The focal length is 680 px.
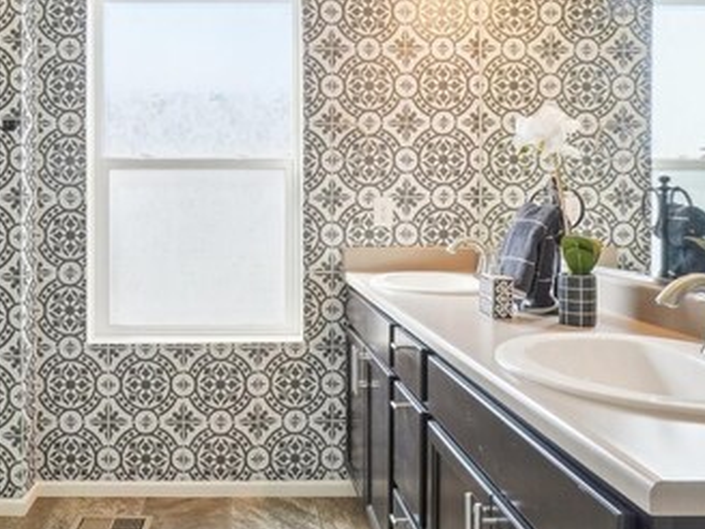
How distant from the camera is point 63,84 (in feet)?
8.25

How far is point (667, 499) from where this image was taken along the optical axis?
771 mm

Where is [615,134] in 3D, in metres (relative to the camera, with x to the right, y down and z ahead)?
(0.69, -0.35, 1.92)

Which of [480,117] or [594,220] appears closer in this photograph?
[594,220]

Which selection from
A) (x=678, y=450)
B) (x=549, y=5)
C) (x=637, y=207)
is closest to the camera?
(x=678, y=450)

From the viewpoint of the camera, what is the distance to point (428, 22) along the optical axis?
273 cm

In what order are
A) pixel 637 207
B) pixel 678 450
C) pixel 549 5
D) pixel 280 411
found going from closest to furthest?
pixel 678 450 → pixel 637 207 → pixel 549 5 → pixel 280 411

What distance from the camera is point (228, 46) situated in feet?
8.87

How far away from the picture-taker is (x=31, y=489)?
2558mm

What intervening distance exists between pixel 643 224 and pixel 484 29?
1.23 metres

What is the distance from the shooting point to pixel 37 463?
2.61 meters

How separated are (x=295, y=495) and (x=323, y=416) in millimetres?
331

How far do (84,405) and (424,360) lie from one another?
160 cm

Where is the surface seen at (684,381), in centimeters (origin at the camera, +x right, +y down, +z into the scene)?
(57, 20, 131)

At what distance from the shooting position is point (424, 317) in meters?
1.76

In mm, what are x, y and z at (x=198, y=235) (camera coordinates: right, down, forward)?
(-638, -120, 2752)

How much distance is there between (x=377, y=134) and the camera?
273 centimetres

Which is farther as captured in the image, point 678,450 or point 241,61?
point 241,61

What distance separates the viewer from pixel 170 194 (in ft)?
8.89

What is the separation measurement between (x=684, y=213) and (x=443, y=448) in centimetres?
77

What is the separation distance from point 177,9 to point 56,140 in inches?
28.6

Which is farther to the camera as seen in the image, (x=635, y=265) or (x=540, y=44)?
(x=540, y=44)

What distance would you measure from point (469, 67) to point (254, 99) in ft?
2.84
